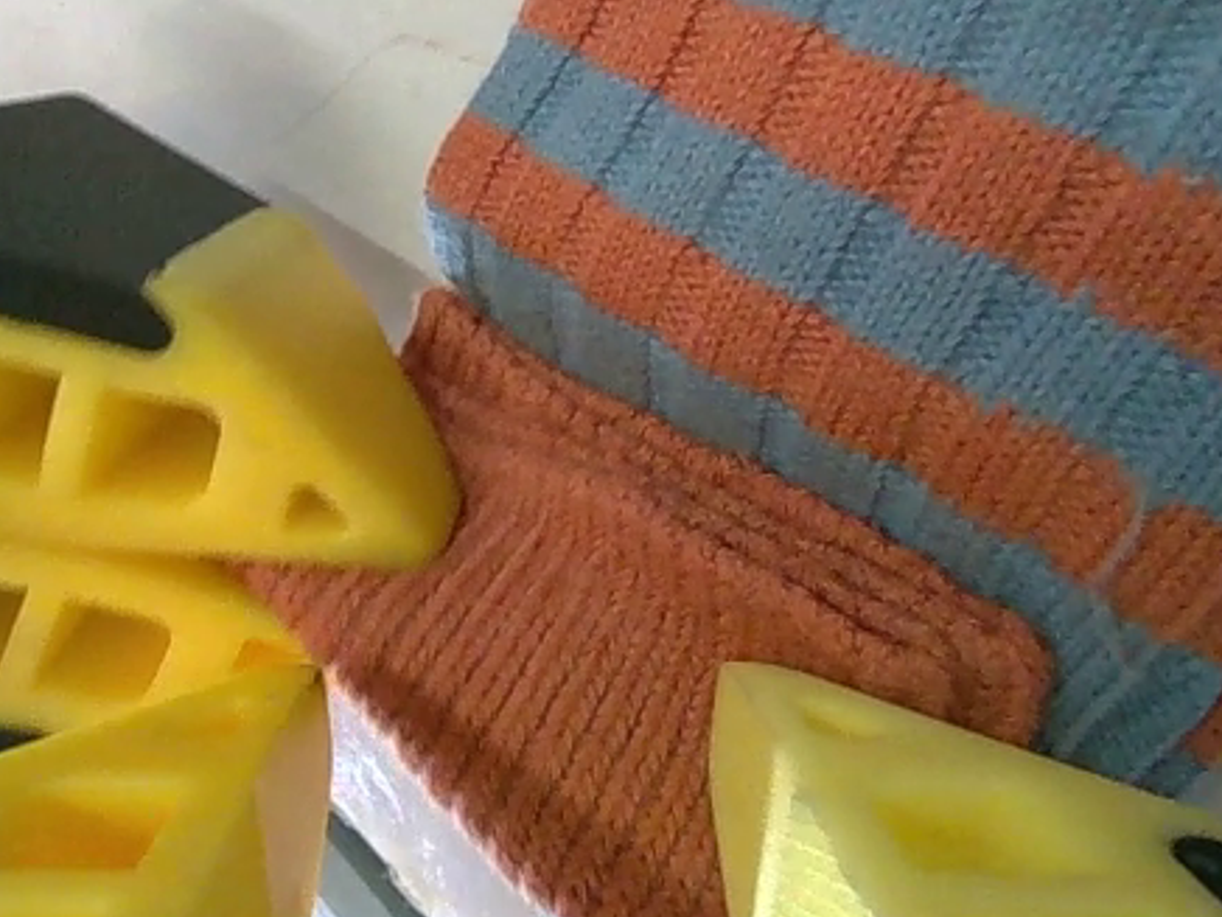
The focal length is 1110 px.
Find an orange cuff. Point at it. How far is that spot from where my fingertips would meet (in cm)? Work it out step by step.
Where the fingertips would meet: at (523, 719), depth ≈ 9.4 cm
Orange cuff: at (654, 607), depth ≈ 9.6 cm
Ahead = object depth - fingertip depth = 9.6 - 9.4 = 0.2 cm
Right of the fingertips ≈ 1.1 cm
Down from the fingertips ≈ -0.9 cm
Total distance = sqrt(ahead^2 + right^2 + down^2) = sqrt(0.2^2 + 1.1^2 + (-0.9)^2) = 1.4 cm
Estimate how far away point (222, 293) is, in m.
0.09
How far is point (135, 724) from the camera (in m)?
0.08
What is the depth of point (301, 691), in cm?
8.5
